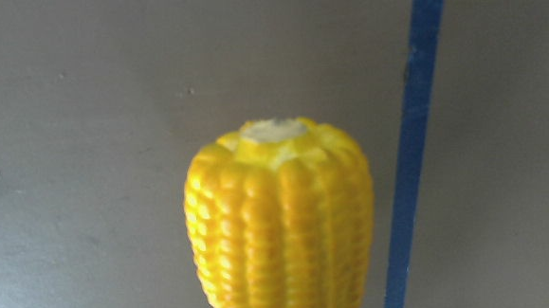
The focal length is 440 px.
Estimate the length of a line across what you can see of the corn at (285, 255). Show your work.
True size ≈ 4.7 cm
Edge pixels: (194, 255), (368, 255)
Size in the image = 368 - 194 = 174 px
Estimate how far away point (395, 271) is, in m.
0.199
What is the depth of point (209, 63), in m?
0.143
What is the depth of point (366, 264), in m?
0.124
